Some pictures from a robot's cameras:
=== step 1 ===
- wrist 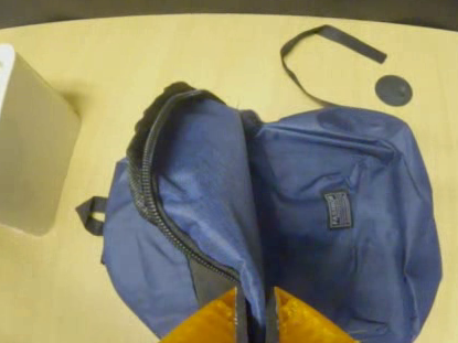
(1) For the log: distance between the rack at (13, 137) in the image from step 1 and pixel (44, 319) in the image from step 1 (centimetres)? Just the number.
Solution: 29.6
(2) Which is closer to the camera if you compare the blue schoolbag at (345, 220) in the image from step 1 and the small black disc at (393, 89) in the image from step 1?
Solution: blue schoolbag
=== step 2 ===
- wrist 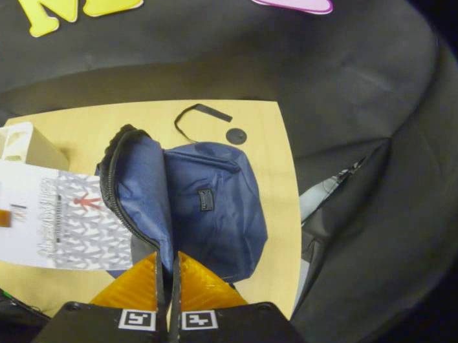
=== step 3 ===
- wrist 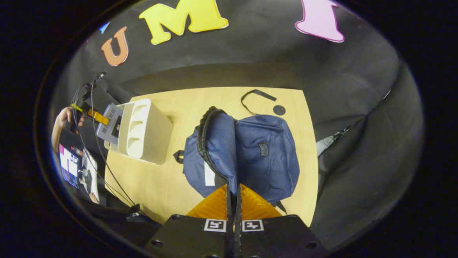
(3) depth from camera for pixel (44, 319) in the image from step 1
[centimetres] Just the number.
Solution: 43.1
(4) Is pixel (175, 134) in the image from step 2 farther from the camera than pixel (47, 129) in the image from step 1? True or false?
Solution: true
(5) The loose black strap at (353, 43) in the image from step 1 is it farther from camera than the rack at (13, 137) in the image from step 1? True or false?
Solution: true
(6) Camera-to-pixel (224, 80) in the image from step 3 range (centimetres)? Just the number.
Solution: 54.8
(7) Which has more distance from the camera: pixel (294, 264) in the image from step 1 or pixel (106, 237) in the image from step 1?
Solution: pixel (106, 237) in the image from step 1
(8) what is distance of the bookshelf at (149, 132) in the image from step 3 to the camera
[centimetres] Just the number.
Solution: 38.4
